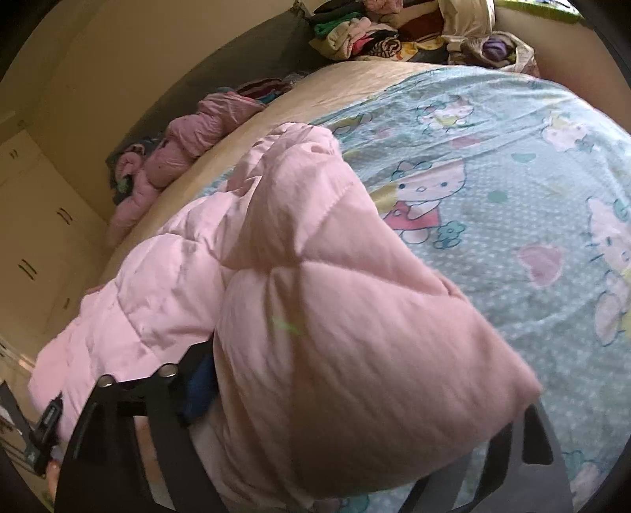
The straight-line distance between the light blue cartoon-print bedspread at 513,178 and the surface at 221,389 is 23.8cm.
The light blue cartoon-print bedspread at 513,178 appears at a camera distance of 14.0cm.
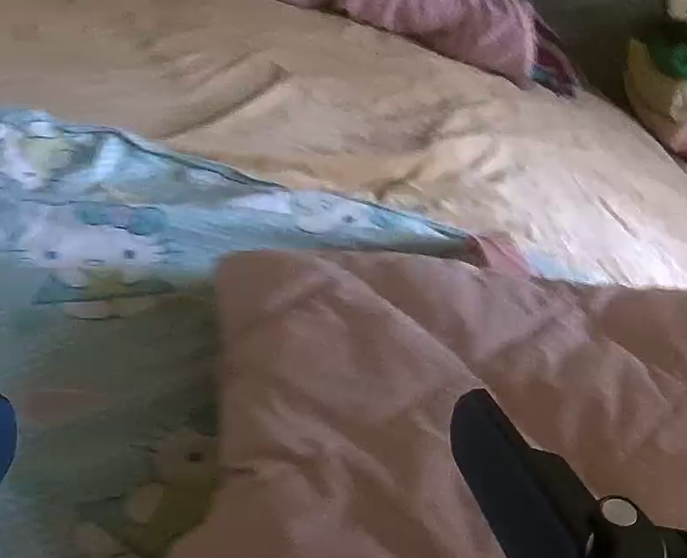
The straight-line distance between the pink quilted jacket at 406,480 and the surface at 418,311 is 8.9cm.
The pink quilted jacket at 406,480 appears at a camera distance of 18.6cm.
